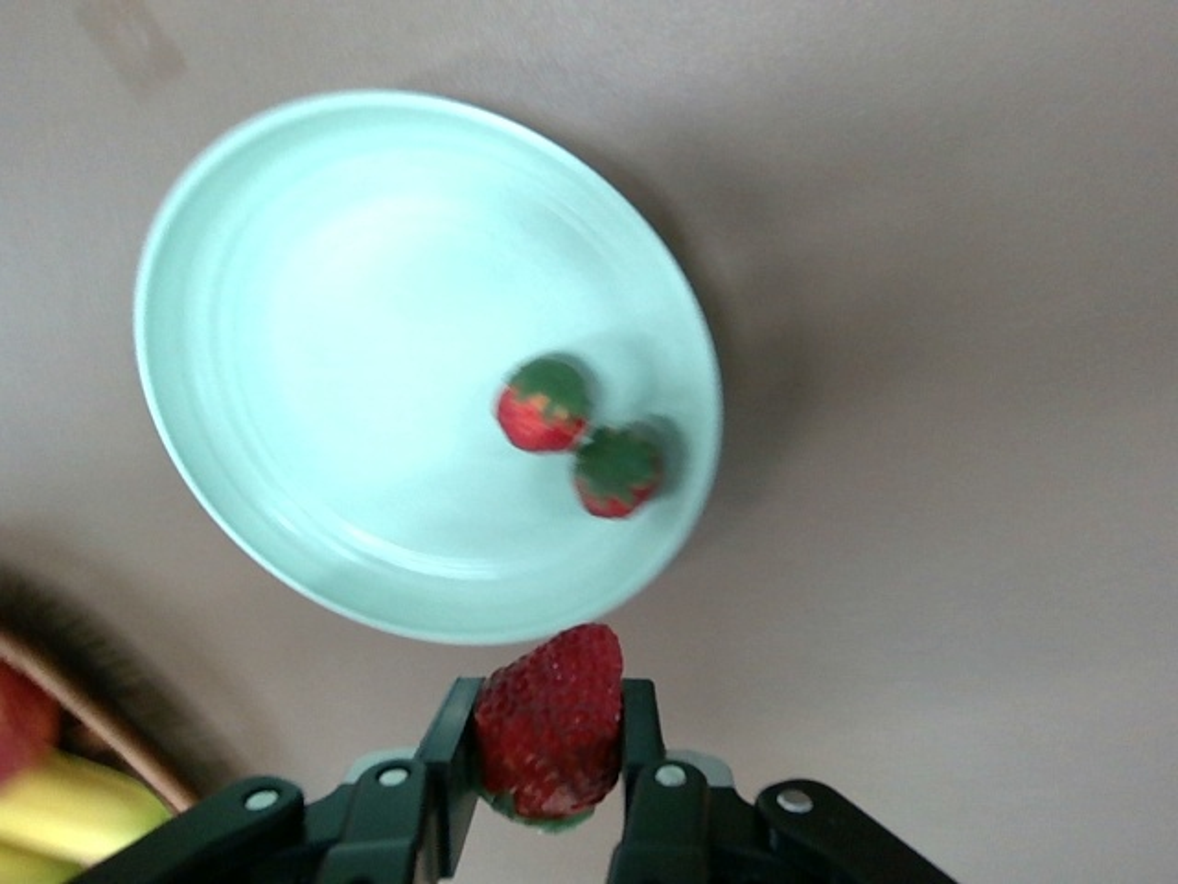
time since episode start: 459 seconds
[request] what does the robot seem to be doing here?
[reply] moving fruit onto a dish
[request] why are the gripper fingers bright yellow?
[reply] they're not, they're black
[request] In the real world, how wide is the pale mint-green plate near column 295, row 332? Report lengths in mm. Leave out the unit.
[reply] 197
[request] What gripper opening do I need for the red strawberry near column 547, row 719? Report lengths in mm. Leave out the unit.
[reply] 29
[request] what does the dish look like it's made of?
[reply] it looks like it's made of smooth, glossy plastic.
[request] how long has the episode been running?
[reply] 459 seconds
